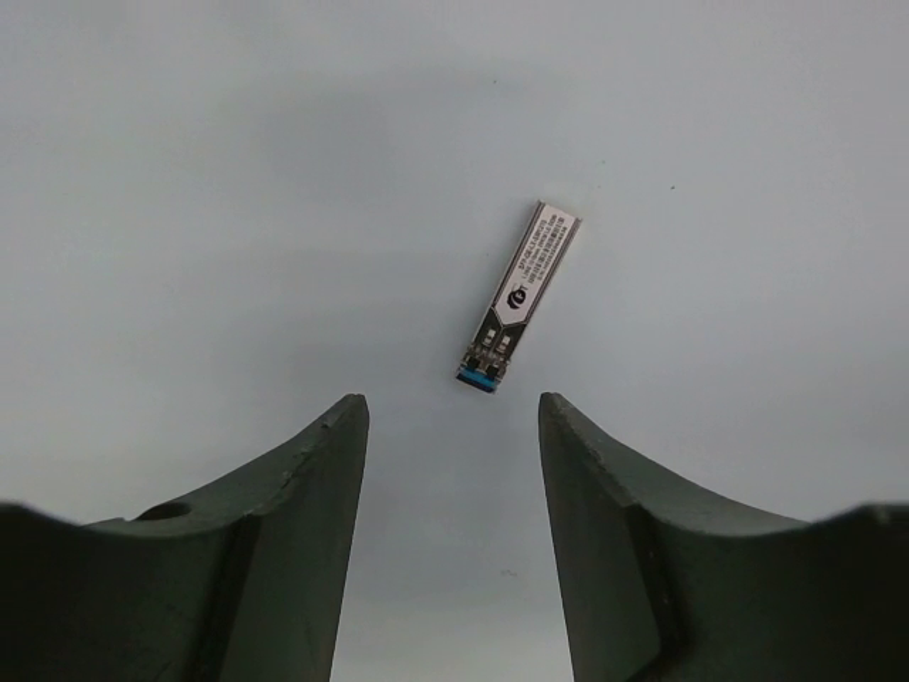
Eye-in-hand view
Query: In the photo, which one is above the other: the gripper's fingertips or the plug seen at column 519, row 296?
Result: the plug seen at column 519, row 296
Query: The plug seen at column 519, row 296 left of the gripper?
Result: no
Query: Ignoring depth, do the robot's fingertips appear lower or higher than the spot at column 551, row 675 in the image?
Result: higher
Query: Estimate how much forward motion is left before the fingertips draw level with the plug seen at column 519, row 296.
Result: around 0.032 m
